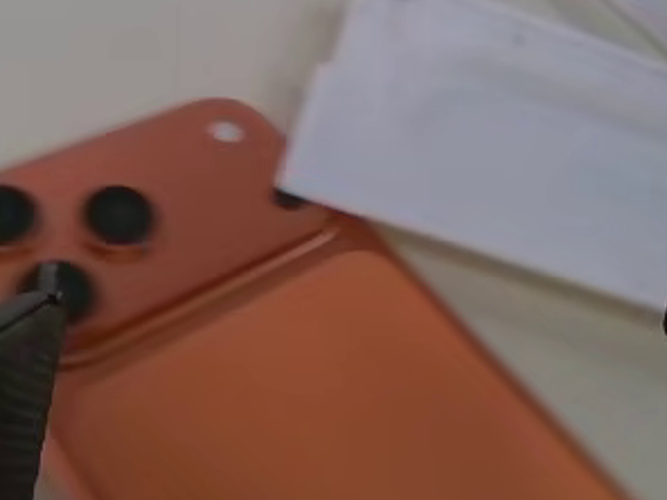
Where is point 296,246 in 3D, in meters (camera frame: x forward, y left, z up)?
(0.169, 0.007, 0.001)

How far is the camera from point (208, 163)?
0.572ft

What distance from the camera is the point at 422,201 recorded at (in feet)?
0.623

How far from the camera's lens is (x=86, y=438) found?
13.4 centimetres

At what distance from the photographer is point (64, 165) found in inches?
6.45

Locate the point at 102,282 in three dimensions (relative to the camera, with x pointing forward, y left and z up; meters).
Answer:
(0.150, 0.039, -0.006)

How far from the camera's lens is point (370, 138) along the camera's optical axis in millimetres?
196

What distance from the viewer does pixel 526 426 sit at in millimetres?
157

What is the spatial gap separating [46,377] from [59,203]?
0.228 ft

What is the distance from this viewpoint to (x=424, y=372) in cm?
15.9

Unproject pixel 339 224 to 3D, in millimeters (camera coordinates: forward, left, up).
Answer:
(177, -1, 5)

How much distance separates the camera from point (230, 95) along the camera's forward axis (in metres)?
0.200

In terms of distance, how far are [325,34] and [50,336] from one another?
14.5 centimetres

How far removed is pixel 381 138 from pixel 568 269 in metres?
0.049

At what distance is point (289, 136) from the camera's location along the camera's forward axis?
0.644ft

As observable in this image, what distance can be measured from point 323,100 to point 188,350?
0.242ft
